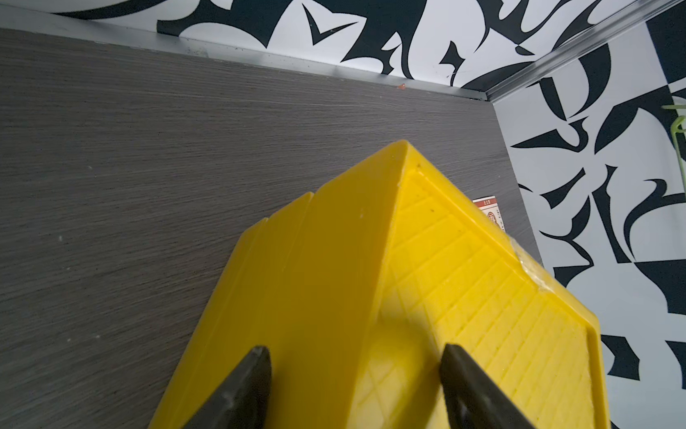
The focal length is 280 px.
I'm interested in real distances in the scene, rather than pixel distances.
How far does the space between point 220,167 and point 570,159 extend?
0.809m

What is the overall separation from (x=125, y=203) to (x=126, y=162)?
0.115ft

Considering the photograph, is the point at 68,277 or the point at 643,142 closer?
the point at 68,277

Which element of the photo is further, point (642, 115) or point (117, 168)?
point (642, 115)

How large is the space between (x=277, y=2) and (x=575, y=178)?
2.532 ft

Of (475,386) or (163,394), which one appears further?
(163,394)

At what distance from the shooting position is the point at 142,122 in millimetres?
257

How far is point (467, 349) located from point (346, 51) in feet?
1.399

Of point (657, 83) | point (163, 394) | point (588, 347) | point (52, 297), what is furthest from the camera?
point (657, 83)

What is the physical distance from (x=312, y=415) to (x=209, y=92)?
0.316 m

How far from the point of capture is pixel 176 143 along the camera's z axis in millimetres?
269

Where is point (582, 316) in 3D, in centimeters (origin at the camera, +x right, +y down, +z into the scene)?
(14.8, 5.9, 16.7)

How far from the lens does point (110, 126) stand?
243 mm

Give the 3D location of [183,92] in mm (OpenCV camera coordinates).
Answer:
(-162, -118, 283)

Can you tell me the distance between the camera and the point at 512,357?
0.375ft

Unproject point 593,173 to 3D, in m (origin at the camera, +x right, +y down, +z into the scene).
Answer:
(0.611, -0.094, 0.647)

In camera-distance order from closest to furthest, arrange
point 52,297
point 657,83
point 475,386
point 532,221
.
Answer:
point 475,386
point 52,297
point 657,83
point 532,221

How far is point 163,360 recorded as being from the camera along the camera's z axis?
229 mm

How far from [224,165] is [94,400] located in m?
0.199

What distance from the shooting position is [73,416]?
7.77 inches

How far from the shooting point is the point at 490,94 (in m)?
0.760

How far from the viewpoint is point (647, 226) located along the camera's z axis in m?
0.594

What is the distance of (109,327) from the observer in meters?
0.216
